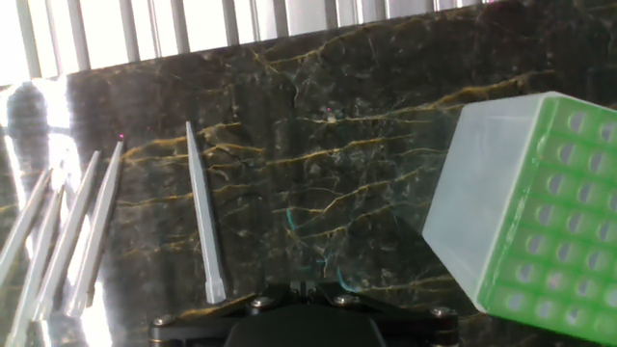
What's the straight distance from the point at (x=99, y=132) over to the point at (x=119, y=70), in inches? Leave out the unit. 2.0
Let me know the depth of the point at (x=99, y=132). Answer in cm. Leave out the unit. 35.3
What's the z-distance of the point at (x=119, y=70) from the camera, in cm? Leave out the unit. 34.7
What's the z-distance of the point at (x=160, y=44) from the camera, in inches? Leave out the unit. 13.6
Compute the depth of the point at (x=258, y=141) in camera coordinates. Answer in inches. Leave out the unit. 14.1
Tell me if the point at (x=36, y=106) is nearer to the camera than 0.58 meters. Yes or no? yes
